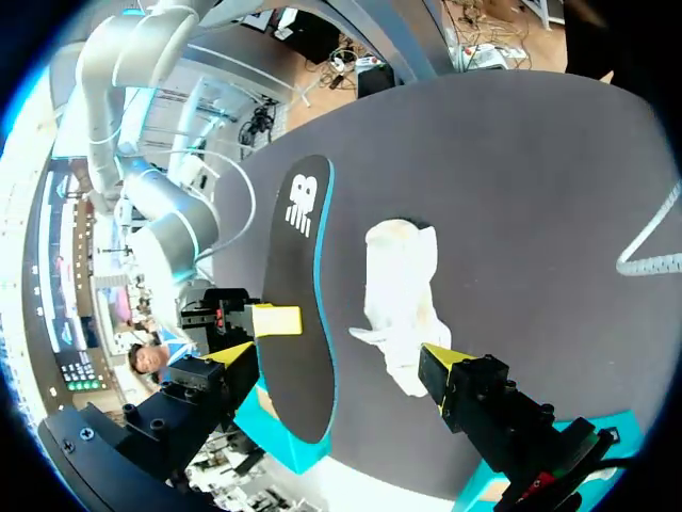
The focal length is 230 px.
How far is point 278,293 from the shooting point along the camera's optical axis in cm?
18.5

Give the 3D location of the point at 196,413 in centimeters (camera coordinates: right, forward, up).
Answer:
(-4.3, 4.6, -4.6)

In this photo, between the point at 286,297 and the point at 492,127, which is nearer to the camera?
the point at 286,297

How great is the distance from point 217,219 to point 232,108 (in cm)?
286.0

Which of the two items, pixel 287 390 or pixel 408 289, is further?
pixel 408 289

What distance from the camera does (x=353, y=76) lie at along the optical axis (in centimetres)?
126.9

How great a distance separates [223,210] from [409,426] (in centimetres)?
93.3

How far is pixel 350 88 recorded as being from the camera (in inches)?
50.87

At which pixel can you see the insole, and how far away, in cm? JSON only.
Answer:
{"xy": [299, 298], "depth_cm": 17.1}

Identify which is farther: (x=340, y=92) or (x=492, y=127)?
(x=340, y=92)

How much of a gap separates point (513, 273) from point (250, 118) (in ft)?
9.090

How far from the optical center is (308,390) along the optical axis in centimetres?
15.9

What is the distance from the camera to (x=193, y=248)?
12.75 inches

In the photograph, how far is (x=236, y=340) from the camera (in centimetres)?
23.1

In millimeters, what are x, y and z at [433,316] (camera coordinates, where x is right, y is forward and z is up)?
(132, 290, -77)

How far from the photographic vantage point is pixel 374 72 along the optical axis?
31.78 inches

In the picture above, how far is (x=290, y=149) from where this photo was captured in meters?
0.545
